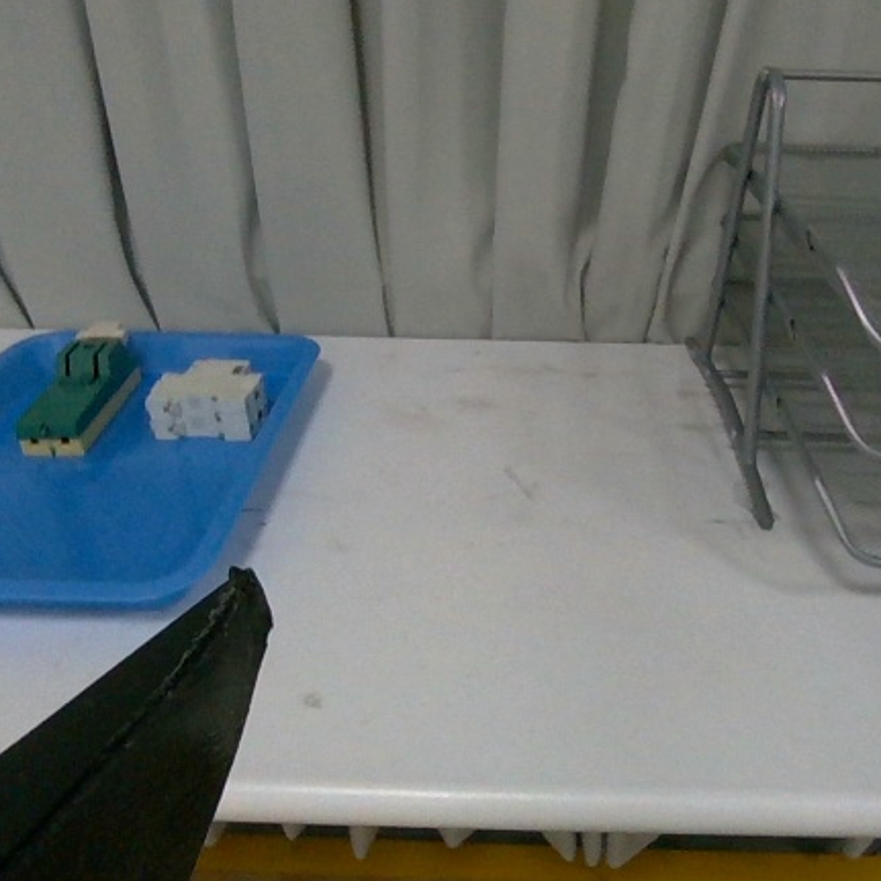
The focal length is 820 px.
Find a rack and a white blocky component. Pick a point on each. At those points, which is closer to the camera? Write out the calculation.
Rack: pixel (859, 297), depth ~ 41.9 cm
White blocky component: pixel (213, 399), depth ~ 58.3 cm
Compare the depths: 41.9 < 58.3
Closer: rack
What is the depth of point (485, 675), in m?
0.426
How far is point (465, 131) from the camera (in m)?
0.648
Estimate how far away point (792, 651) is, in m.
0.443
